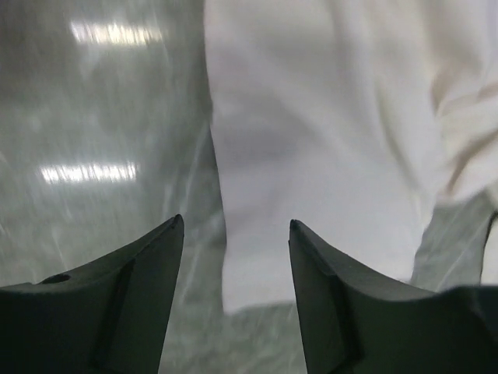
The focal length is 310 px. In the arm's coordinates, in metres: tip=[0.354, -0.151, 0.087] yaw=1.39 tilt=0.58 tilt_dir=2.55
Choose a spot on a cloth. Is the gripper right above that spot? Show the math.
Cloth: at (355, 116)
Going straight down, the gripper lands at: (214, 178)
Offset right in the image ≈ 0.104 m
Offset up in the image ≈ 0.041 m
Image right, in the arm's axes = (cos(yaw), sin(yaw)) = (cos(1.39), sin(1.39)) = (0.180, 0.984)
Image up, in the arm's axes = (-sin(yaw), cos(yaw)) = (-0.984, 0.180)
Move = offset right × image right + offset up × image up = 0.104 × (0.180, 0.984) + 0.041 × (-0.984, 0.180) = (-0.022, 0.110) m
Target = tip + move = (0.354, -0.151) + (-0.022, 0.110) = (0.332, -0.041) m
Length of the move = √((-0.022)² + 0.110²) = 0.112 m
Lined up (within 0.02 m)? 0.112 ≥ 0.02, so no
